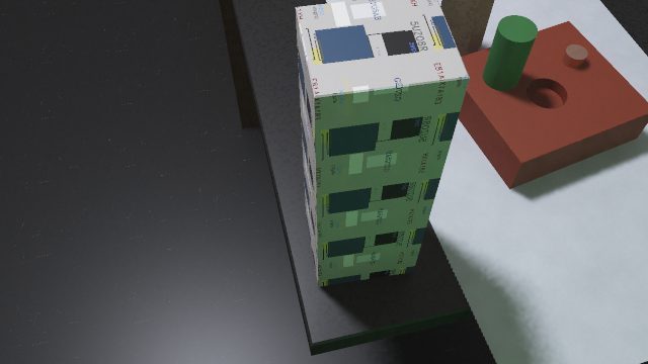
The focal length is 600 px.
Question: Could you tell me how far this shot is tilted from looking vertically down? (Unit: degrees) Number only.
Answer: 33

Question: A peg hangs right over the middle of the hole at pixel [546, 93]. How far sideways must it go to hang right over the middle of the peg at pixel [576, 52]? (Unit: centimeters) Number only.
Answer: 5.6

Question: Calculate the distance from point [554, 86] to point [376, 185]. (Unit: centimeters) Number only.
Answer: 29.8

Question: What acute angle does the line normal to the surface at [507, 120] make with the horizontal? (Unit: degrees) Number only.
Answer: 90

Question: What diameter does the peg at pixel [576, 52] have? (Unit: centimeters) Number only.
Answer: 2.2

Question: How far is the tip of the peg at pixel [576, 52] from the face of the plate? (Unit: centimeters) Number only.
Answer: 1.2

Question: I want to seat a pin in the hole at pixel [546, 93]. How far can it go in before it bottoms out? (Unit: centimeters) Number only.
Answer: 1.3

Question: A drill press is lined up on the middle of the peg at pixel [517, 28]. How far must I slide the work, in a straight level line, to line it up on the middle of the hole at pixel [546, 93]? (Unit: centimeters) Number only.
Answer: 4.7

